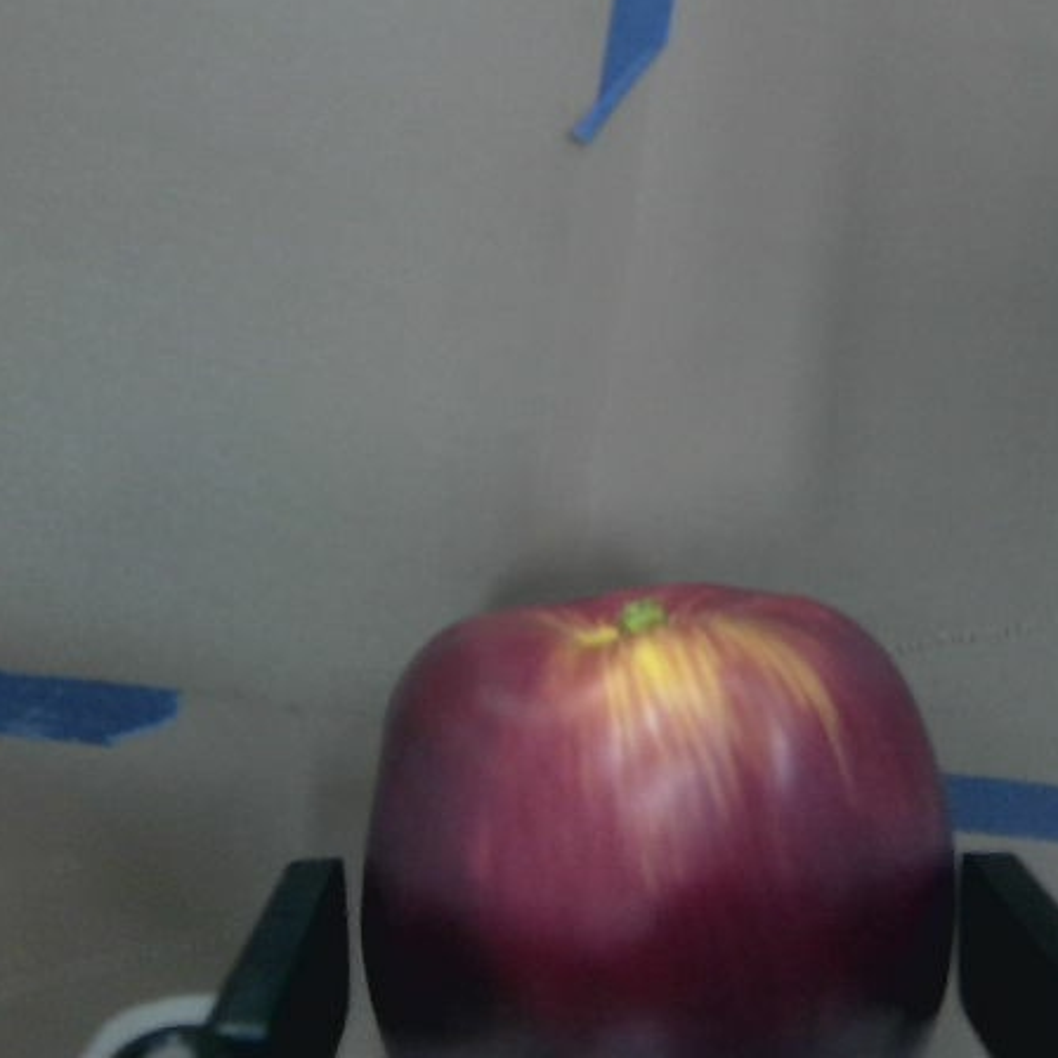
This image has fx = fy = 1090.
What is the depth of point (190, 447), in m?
0.169
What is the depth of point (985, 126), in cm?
18.4
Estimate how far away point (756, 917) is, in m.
0.122
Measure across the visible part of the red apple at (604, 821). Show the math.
Real size ~ 7.5 cm
Opposite edges: (371, 821), (948, 821)
Apparent size = 948 - 371 = 577 px
